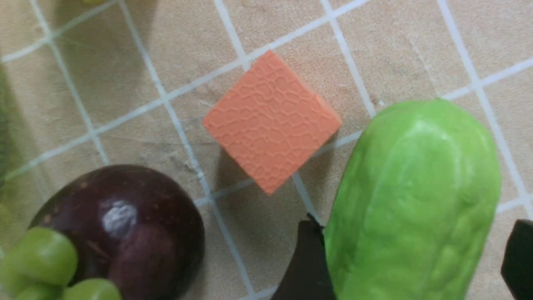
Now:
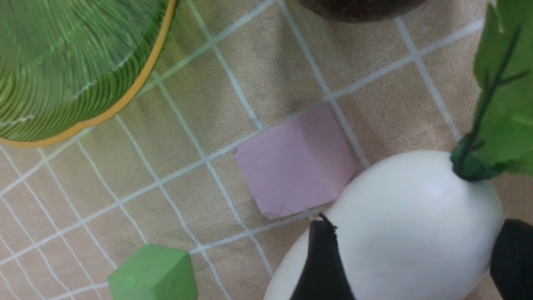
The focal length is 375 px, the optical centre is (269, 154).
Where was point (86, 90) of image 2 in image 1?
out of view
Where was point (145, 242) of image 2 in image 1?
out of view
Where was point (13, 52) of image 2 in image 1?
out of view
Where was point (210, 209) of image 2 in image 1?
out of view
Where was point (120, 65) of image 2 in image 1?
out of view
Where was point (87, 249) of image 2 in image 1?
out of view
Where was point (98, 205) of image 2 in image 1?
out of view
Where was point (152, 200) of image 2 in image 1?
out of view
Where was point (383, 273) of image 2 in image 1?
out of view
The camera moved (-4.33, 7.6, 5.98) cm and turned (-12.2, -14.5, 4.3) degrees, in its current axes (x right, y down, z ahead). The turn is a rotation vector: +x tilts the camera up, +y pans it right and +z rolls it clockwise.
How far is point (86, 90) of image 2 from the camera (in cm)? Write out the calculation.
Same point in image 1: out of view, so can't triangulate
Depth by eye ~ 19.5 cm
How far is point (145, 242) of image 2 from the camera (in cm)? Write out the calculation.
Same point in image 1: out of view, so can't triangulate
Depth by eye ~ 26.4 cm
